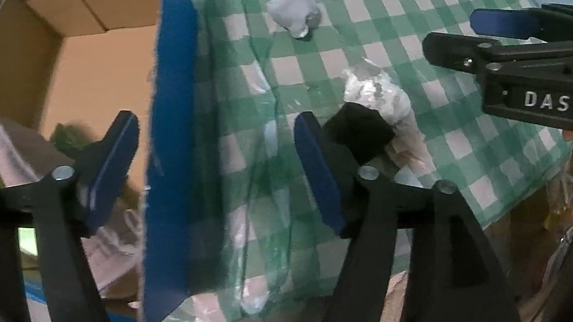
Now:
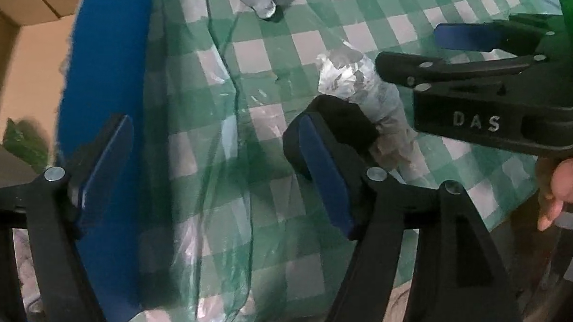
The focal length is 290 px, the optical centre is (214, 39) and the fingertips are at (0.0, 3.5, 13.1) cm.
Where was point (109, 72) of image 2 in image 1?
[177, 82]
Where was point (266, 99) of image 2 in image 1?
[300, 107]
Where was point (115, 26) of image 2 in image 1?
[178, 42]
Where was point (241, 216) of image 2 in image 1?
[282, 205]
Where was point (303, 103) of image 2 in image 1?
[332, 110]
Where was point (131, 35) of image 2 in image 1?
[185, 50]
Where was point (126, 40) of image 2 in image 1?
[184, 55]
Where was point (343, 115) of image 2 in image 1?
[366, 119]
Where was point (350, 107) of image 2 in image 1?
[371, 112]
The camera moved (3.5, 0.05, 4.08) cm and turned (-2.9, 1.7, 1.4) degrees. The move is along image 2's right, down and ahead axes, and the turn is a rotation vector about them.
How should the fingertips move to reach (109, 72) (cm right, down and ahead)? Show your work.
Match in image 1: (177, 82)
Lens distortion: too large to triangulate
Estimated depth ≈ 18.7 cm
Right of the camera ≈ -7.1 cm
Down from the camera ≈ 2.3 cm
From the fingertips = (right, down, depth) − fingertips = (-7.1, 2.3, 18.7) − (0.0, 3.5, 13.1) = (-7.1, -1.2, 5.6) cm
Between the fingers? no
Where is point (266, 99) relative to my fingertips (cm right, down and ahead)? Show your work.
Match in image 1: (300, 107)
Lens distortion: too large to triangulate
Estimated depth ≈ 24.4 cm
Right of the camera ≈ 4.5 cm
Down from the camera ≈ 5.3 cm
From the fingertips = (right, down, depth) − fingertips = (4.5, 5.3, 24.4) − (0.0, 3.5, 13.1) = (4.5, 1.8, 11.3) cm
Between the fingers? no
